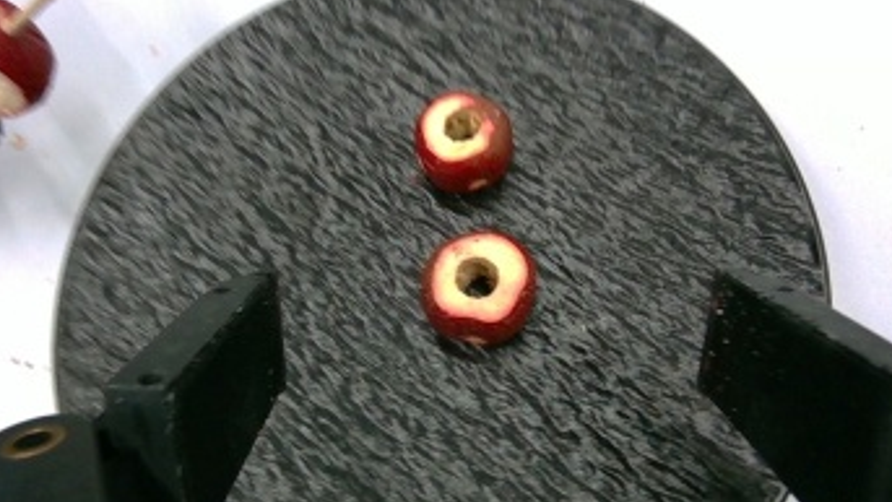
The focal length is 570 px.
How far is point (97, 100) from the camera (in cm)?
21.8
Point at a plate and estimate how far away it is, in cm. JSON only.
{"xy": [282, 183], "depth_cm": 18.0}
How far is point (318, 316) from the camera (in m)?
0.17
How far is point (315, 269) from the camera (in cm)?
17.1
